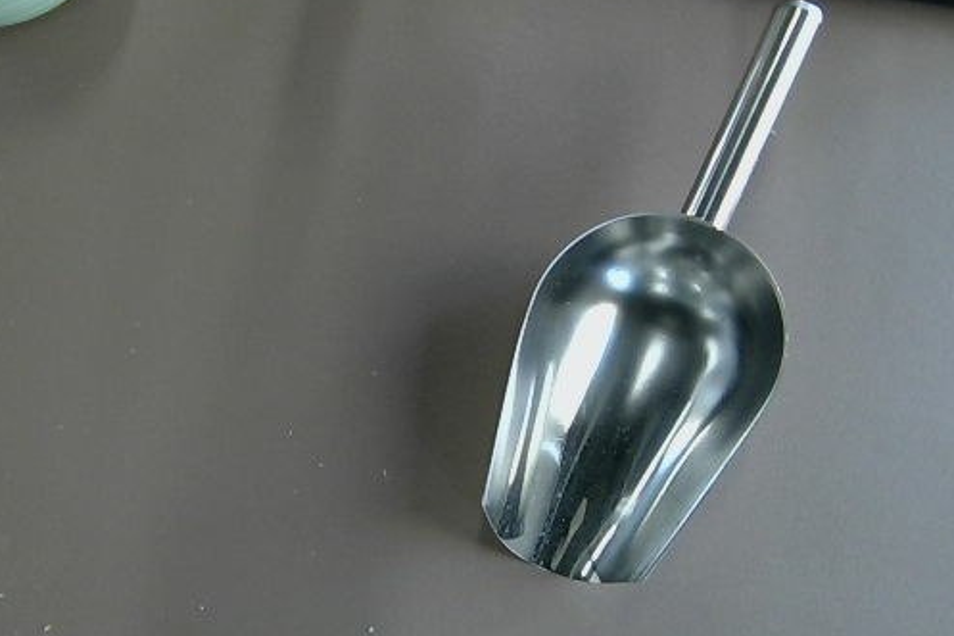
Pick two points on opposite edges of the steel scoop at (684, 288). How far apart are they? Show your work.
Real span: about 8.3 cm
Opposite edges: (566, 249), (781, 320)
Span in the image = sqrt((781 - 566)^2 + (320 - 249)^2) = 226 px
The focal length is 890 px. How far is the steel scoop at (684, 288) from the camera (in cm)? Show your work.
Depth = focal length * real span / span in the image = 890 * 8.3 / 226 = 32.7 cm
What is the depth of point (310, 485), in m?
0.369
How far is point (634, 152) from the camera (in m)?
0.387
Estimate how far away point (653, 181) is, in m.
0.385
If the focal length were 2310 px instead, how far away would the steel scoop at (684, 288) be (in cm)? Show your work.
Depth = focal length * real span / span in the image = 2310 * 8.3 / 226 = 84.8 cm
